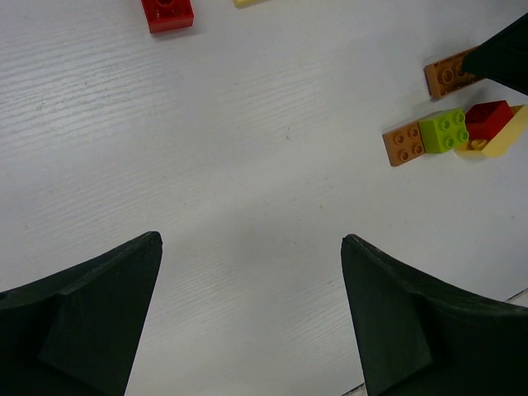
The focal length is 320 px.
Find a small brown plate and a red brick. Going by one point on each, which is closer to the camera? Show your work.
Small brown plate: pixel (403, 146), depth ≈ 29.2 cm
Red brick: pixel (167, 12), depth ≈ 21.7 cm
Comparison: 21.7 < 29.2
Closer: red brick
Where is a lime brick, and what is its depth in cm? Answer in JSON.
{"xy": [445, 130], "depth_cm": 27.3}
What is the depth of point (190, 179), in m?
0.255
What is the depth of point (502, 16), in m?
0.311
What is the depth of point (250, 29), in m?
0.251
